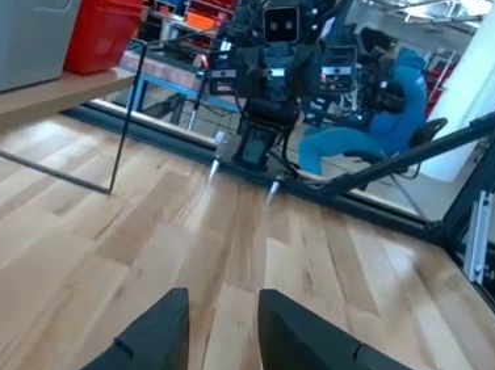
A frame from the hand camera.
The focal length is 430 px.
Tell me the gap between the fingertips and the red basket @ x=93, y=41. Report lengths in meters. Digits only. 0.320
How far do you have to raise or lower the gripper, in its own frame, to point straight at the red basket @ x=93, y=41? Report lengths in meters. 0.088 up
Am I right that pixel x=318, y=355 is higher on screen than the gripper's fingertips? no
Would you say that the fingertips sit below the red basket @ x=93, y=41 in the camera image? yes
